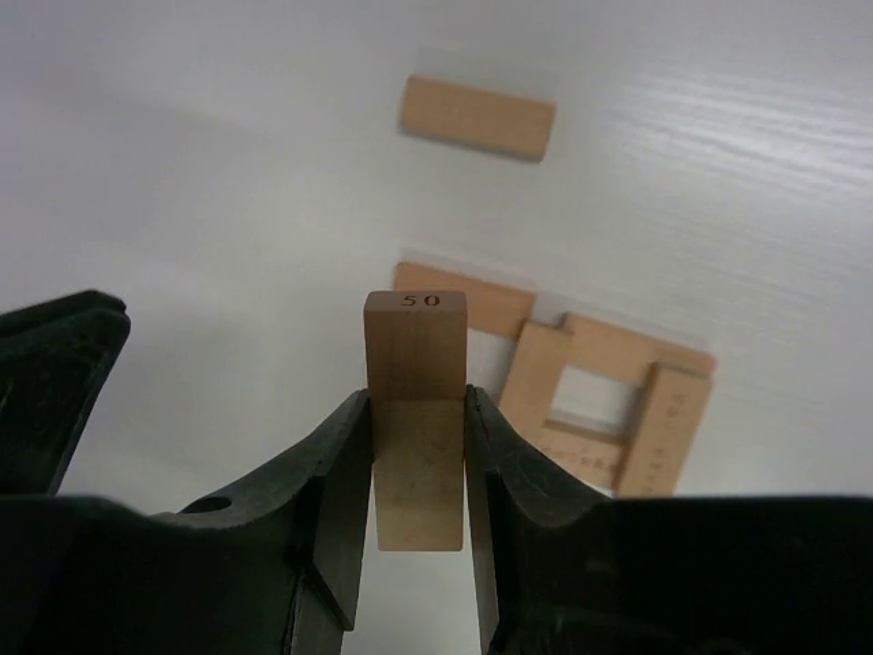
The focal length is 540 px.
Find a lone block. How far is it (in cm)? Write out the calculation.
Pixel: (478, 119)
Edge pixels: (401, 103), (550, 134)
Apparent span = sqrt((550 - 401)^2 + (134 - 103)^2) = 152 px
Real span: about 7.6 cm
Distance from the camera = focal length * real span / apparent span = 540 * 7.6 / 152 = 27.0 cm
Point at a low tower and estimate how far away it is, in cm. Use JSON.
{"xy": [600, 389], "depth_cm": 28.7}
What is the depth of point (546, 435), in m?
0.285
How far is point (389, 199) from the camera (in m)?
0.294
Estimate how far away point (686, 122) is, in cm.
25.3
